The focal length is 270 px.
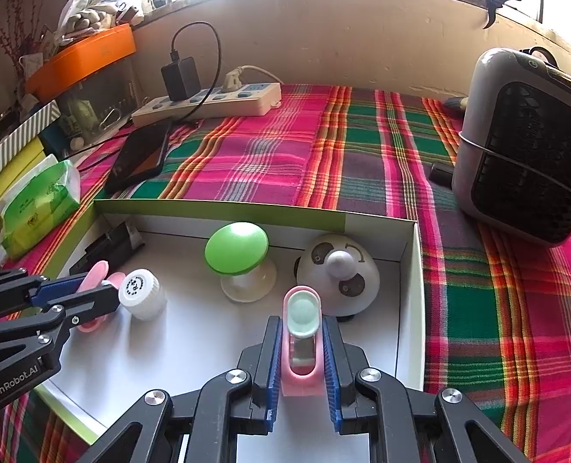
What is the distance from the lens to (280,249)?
164mm

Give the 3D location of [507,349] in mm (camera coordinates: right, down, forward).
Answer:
(125, 64, 101)

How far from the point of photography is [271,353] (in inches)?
3.52

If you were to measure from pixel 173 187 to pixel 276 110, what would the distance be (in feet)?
0.596

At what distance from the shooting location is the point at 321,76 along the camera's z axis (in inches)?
16.36

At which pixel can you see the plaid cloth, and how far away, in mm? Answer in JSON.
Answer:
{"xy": [366, 149], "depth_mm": 243}

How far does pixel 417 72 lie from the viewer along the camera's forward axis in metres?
0.353

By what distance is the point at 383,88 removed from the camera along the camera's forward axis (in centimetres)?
39.7

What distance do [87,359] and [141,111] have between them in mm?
401

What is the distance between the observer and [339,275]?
0.410 ft

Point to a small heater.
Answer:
[536,149]

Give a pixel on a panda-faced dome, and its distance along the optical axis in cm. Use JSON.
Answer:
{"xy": [339, 274], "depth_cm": 12.5}

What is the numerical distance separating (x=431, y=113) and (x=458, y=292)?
0.950 feet

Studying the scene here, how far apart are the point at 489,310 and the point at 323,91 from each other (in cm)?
38.0

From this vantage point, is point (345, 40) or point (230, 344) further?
point (345, 40)

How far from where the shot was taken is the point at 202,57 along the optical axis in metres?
0.431

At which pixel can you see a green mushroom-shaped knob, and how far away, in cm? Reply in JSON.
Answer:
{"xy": [237, 249], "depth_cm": 13.0}

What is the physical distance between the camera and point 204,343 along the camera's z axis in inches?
5.09

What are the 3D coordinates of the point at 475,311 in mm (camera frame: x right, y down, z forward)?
(111, 44, 122)

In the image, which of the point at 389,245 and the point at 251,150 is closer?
the point at 389,245

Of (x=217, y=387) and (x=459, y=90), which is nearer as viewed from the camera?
(x=217, y=387)
